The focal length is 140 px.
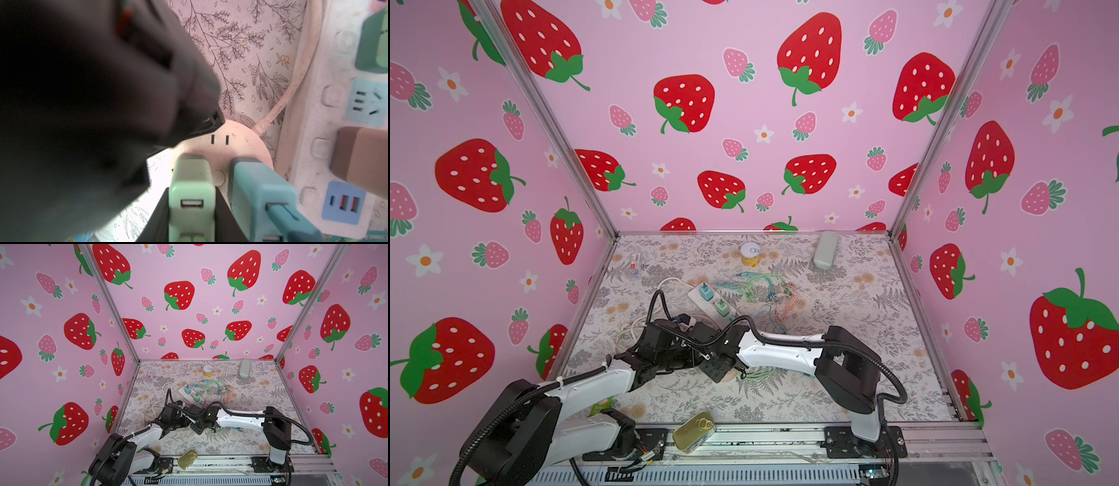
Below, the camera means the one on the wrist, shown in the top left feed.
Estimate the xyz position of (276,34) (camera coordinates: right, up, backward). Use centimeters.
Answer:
(8.7, 8.1, -14.0)

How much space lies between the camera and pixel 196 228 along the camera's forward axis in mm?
74

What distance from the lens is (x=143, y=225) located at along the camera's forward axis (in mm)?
154

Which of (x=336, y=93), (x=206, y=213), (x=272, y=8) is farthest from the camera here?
(x=272, y=8)

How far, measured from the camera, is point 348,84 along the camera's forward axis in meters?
0.114

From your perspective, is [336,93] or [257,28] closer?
[336,93]

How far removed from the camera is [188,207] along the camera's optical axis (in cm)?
7.4

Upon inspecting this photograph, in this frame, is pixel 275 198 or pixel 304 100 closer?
pixel 275 198

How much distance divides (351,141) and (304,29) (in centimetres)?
10.0

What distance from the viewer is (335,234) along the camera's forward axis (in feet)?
0.401

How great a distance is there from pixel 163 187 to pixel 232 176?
8.1cm

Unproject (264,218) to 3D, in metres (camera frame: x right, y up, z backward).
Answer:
(0.040, -0.052, -0.075)

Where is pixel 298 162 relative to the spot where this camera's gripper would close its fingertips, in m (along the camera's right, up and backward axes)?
(0.094, 0.015, -0.024)

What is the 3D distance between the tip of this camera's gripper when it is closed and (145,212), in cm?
9.2

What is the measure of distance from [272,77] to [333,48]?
0.151ft

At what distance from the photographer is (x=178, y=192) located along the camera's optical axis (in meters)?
0.073

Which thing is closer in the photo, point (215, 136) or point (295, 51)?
point (215, 136)

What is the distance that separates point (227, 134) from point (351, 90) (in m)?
0.109

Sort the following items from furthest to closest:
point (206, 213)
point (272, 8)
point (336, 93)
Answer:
point (272, 8)
point (336, 93)
point (206, 213)

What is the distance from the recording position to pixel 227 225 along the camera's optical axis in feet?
0.202

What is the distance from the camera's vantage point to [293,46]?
14.0 cm

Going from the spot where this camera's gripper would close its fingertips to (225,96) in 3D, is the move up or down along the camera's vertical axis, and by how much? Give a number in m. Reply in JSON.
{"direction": "up", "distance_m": 0.072}

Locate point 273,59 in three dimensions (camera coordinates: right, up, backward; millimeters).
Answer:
(85, 57, -141)

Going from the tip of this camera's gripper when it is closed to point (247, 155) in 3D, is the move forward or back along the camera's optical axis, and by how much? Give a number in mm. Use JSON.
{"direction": "forward", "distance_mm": 25}

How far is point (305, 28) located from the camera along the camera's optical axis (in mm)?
127

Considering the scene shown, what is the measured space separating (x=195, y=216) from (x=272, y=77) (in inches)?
5.53
